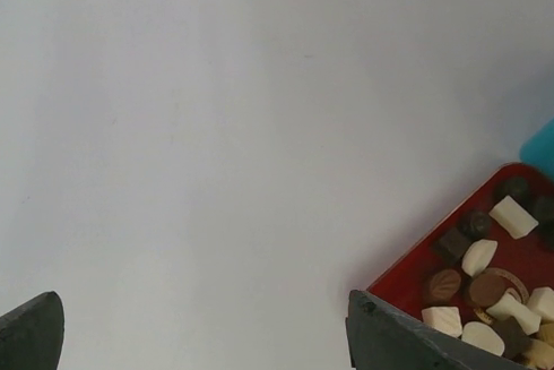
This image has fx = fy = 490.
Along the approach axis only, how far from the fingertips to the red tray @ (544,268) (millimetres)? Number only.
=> 176
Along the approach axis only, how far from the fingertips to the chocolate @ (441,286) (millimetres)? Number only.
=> 150
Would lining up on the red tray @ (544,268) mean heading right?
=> yes
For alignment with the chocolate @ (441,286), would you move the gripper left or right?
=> right
